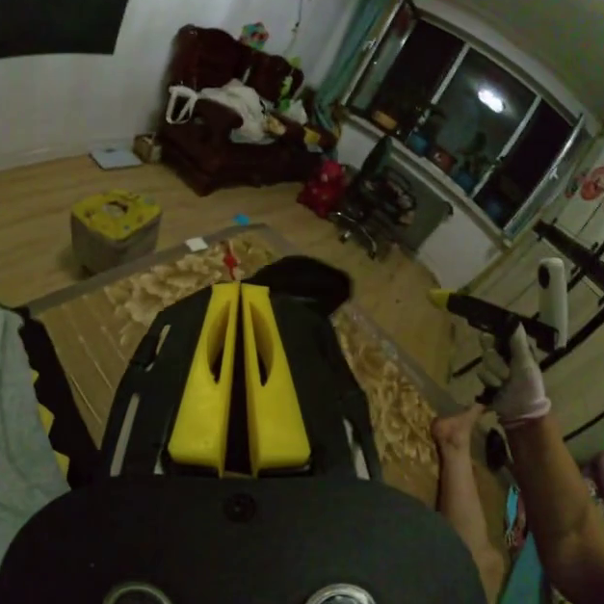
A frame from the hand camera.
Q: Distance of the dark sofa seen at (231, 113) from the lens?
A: 1.68 m
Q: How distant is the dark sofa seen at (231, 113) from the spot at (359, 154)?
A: 2.23 m
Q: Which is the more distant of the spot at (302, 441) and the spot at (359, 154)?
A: The spot at (359, 154)
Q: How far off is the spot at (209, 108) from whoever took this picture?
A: 1.69 m
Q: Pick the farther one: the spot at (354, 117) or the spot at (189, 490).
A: The spot at (354, 117)
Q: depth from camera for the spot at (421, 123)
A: 3.06 m
